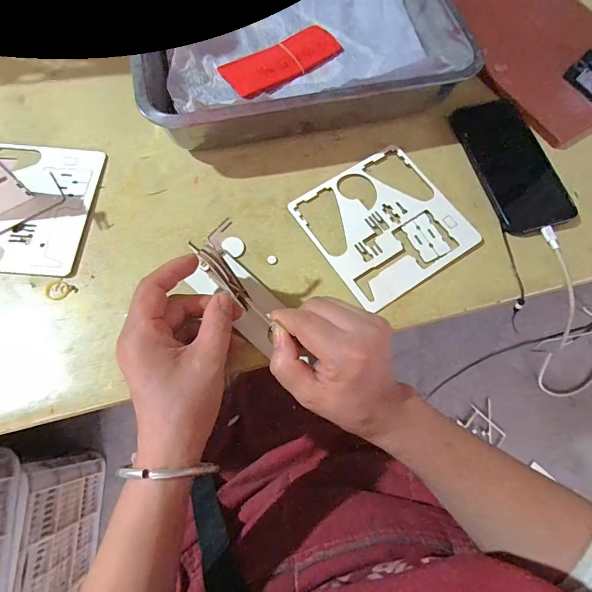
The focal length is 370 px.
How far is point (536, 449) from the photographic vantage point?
39.52 inches

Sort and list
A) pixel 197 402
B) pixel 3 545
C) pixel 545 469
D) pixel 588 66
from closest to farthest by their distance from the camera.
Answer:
pixel 197 402 → pixel 588 66 → pixel 3 545 → pixel 545 469

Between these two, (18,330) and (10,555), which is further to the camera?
(10,555)

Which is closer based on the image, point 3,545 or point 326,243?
point 326,243

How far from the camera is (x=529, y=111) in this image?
42.3cm

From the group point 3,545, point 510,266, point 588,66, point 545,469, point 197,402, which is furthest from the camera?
point 545,469

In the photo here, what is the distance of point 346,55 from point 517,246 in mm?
298

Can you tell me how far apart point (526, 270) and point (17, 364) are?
47.9cm

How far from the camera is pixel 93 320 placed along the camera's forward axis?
333 mm

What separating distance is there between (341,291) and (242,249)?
4.14 inches

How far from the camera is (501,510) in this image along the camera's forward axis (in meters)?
0.273

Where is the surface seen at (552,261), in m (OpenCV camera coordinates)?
(0.257, -0.035, 0.368)

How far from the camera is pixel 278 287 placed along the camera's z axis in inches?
13.74

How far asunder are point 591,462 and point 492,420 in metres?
0.269

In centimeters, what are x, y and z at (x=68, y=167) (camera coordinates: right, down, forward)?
(-23.7, -13.4, 38.3)

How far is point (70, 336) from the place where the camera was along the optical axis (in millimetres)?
329

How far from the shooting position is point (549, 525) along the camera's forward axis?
0.267 metres

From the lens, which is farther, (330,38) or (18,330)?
(330,38)

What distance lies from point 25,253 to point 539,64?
60.2 centimetres

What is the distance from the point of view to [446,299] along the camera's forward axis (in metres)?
0.351

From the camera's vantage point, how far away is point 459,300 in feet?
1.152

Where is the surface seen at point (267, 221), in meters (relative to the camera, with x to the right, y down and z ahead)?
(-0.029, -0.075, 0.373)

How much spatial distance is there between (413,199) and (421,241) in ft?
0.157
